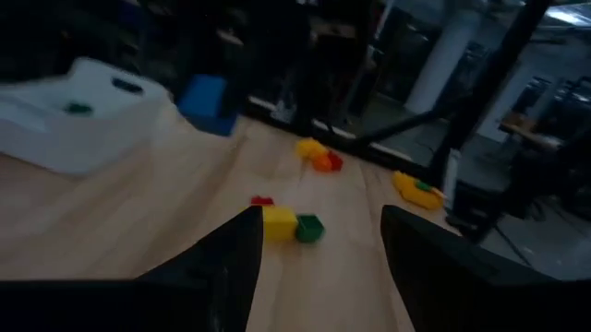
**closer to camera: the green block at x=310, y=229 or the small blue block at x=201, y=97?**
It's the small blue block.

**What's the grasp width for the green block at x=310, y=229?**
Just about 37 mm.

